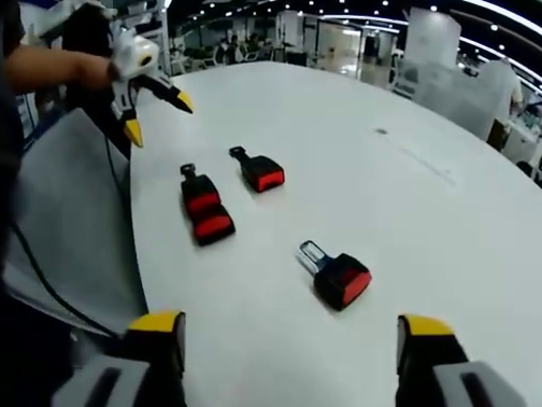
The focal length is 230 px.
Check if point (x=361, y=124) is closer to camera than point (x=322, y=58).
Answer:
yes
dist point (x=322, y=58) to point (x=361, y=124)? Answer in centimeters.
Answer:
479.5
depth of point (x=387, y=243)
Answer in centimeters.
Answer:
26.9
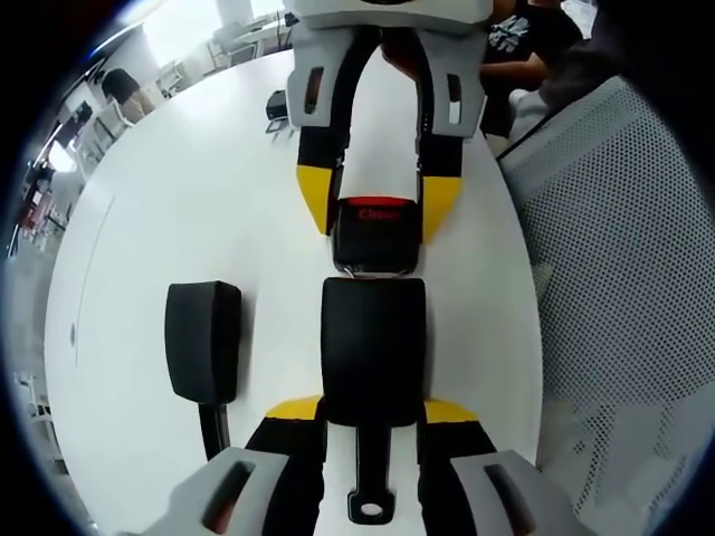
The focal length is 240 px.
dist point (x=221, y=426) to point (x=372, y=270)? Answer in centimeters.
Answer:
14.1
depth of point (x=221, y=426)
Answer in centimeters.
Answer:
11.1
